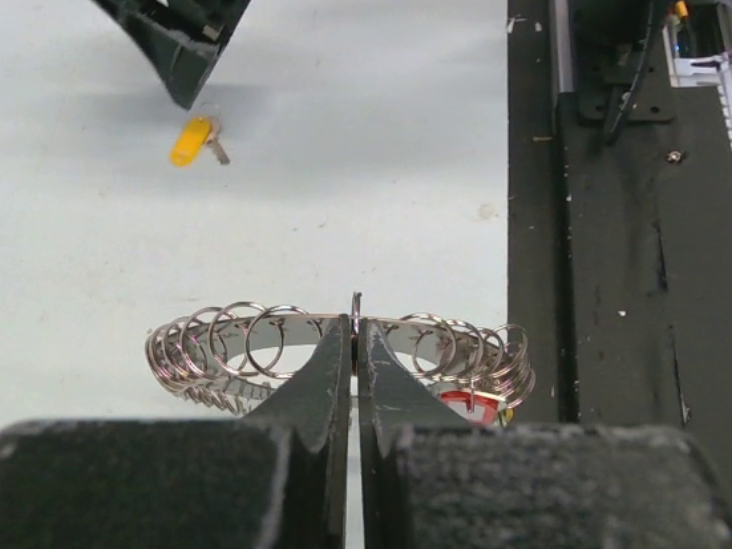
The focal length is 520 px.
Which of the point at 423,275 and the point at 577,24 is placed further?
the point at 577,24

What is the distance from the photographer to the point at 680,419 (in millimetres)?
306

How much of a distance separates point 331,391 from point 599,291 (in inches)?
11.77

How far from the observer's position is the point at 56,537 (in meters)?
0.031

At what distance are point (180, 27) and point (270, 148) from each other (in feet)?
0.378

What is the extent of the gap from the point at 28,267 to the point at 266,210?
191mm

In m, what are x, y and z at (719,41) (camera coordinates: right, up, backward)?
(0.289, 0.190, -0.421)

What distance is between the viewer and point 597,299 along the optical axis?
0.342 m

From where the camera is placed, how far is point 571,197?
374 mm

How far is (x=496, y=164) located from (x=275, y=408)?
350 mm

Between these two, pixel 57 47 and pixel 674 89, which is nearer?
pixel 674 89

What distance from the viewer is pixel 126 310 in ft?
1.229

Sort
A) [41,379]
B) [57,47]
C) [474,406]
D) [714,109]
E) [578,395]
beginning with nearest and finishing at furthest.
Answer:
[474,406]
[578,395]
[41,379]
[714,109]
[57,47]

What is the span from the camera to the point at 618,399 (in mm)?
315

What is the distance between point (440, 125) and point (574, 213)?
126mm

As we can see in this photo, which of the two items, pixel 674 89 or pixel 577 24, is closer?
pixel 674 89

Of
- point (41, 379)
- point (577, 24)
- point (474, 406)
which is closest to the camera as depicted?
point (474, 406)

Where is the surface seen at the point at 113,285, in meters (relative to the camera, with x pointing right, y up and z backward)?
(-0.189, -0.008, -0.385)

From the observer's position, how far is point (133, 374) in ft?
1.163

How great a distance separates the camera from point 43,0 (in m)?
0.530

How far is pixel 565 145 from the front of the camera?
392 millimetres

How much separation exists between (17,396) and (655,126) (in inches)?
19.76

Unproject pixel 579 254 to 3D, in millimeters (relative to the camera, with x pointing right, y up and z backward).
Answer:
(147, 14, -356)
